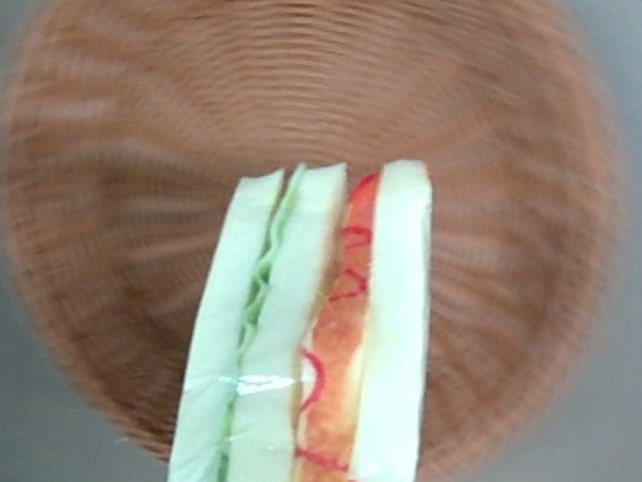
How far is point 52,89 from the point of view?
35.3cm

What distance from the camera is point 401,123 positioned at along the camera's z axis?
352mm

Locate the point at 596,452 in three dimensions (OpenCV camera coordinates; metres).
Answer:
(0.157, 0.120, 0.370)

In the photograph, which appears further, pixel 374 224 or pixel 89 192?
pixel 89 192

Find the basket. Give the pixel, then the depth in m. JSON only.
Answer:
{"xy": [164, 89], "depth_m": 0.371}

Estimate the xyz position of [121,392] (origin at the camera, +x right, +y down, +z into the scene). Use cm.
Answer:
(-10.4, 8.0, 36.7)

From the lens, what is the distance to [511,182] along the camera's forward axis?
33.8 centimetres

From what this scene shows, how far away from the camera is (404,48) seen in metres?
0.344

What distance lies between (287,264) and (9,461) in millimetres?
388

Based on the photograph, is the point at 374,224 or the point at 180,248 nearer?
the point at 374,224

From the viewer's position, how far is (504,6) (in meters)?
0.294

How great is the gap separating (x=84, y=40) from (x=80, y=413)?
0.727ft

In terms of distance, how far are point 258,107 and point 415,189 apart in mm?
225

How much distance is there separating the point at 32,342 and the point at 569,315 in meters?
0.314

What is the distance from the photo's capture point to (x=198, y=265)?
0.386m

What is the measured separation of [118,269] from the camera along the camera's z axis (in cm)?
38.8

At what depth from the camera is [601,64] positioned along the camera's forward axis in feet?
1.104

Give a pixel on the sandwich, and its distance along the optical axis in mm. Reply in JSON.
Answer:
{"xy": [306, 427], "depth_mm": 121}

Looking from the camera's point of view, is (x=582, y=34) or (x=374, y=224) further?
(x=582, y=34)
